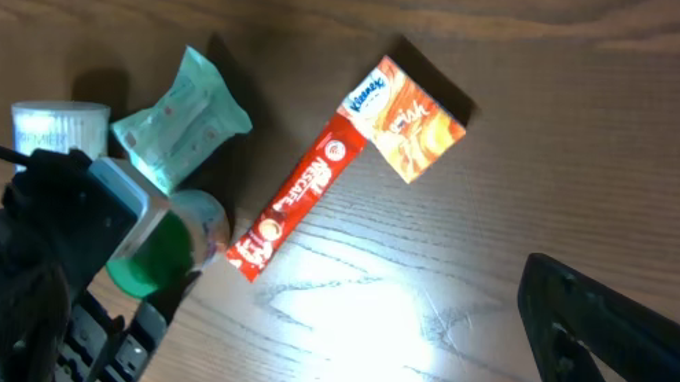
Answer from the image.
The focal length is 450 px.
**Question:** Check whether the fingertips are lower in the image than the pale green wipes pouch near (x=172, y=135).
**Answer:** Yes.

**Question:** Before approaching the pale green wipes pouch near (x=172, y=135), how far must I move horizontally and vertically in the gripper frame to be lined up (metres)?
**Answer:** Left 0.095 m, down 0.081 m.

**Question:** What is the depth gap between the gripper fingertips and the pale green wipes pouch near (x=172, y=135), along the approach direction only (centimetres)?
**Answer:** Approximately 25.9 cm.

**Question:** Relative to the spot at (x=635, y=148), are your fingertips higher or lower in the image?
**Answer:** Lower.

